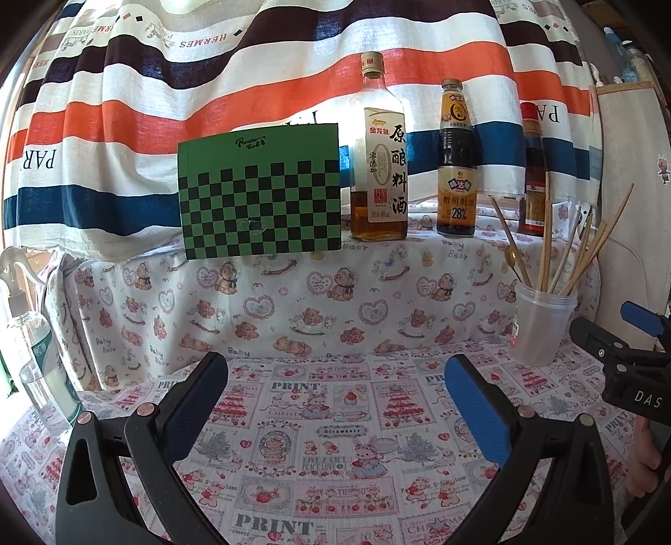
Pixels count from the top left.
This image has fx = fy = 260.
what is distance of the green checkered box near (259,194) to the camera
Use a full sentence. Looking through the camera, the green checkered box near (259,194) is about 23.9 centimeters away.
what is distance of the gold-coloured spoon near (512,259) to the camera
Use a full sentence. Looking through the camera, the gold-coloured spoon near (512,259) is about 27.5 centimeters away.
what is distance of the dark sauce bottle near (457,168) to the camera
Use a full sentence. Looking through the camera, the dark sauce bottle near (457,168) is about 30.2 centimeters away.
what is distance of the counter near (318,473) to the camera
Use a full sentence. Looking through the camera, the counter near (318,473) is about 15.9 centimeters away.
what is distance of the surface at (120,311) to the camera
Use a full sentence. Looking through the camera, the surface at (120,311) is about 28.6 centimeters away.
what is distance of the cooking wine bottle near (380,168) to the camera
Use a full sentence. Looking through the camera, the cooking wine bottle near (380,168) is about 27.4 centimeters away.
